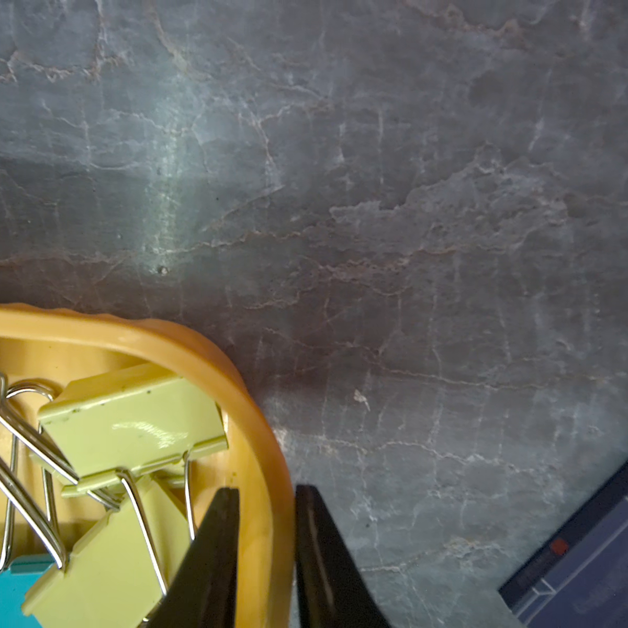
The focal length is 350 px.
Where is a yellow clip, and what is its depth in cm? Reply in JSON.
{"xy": [130, 417], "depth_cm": 11.5}
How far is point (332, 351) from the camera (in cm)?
14.9
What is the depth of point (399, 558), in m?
0.16
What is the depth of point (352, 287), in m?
0.14
